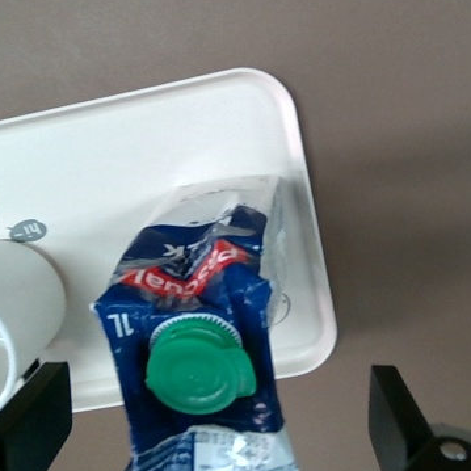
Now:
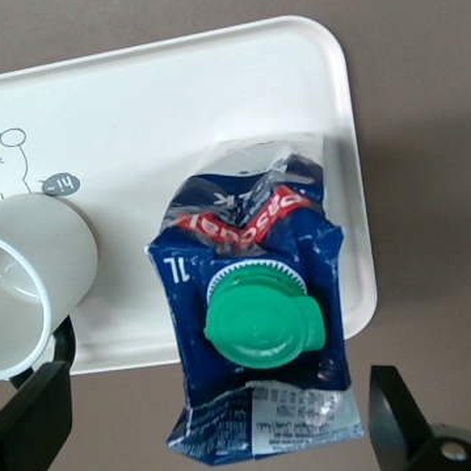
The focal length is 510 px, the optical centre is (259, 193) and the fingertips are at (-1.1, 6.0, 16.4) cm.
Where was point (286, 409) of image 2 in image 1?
[226, 451]
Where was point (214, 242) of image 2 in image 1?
[157, 296]
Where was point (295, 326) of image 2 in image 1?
[228, 374]
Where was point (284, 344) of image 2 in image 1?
[219, 391]
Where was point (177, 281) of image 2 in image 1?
[121, 335]
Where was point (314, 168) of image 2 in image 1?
[257, 218]
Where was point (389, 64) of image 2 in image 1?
[337, 109]
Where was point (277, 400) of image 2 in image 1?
[218, 443]
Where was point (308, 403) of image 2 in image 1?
[246, 444]
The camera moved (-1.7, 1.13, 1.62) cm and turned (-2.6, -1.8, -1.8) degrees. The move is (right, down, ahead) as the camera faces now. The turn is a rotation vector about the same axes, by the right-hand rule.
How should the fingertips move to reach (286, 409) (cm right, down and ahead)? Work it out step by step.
Same point in image 1: (226, 451)
Lens distortion: small
Corrected for the turn = (226, 451) rotated by (2.6, 1.8, 1.8) degrees = (235, 421)
Disparity in x = 235 - 286 = -51 px
Pixels from centre = 235 - 259 = -24 px
Depth = (focal length * move right - pixels from centre * move ahead) / disparity = (510 * (-1.7) - (-24) * 1.62) / (-51) = (-867 - (-38.88)) / (-51) = -828.12 / (-51) = 16.2 cm
Right of the camera = (x - centre x) * depth / focal length = (286 - 259) * 16.2 / 510 = 0.9 cm
Down from the camera = (y - centre y) * depth / focal length = (409 - 193) * 16.2 / 510 = 6.9 cm
From the fingertips = (right, down, depth) - fingertips = (0.9, 6.9, 16.2) - (-1.1, 6.0, 16.4) = (2.0, 0.9, -0.2) cm
Between the fingers? yes
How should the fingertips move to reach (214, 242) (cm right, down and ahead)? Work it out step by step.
Same point in image 1: (157, 296)
Lens distortion: small
Corrected for the turn = (157, 296) rotated by (2.6, 1.8, 1.8) degrees = (172, 269)
Disparity in x = 172 - 214 = -42 px
Pixels from centre = 172 - 259 = -87 px
Depth = (focal length * move right - pixels from centre * move ahead) / disparity = (510 * (-1.7) - (-87) * 1.62) / (-42) = (-867 - (-140.94)) / (-42) = -726.06 / (-42) = 17.3 cm
Right of the camera = (x - centre x) * depth / focal length = (214 - 259) * 17.3 / 510 = -1.5 cm
Down from the camera = (y - centre y) * depth / focal length = (242 - 193) * 17.3 / 510 = 1.7 cm
From the fingertips = (right, down, depth) - fingertips = (-1.5, 1.7, 17.3) - (-1.1, 6.0, 16.4) = (-0.4, -4.3, 0.9) cm
Between the fingers? no
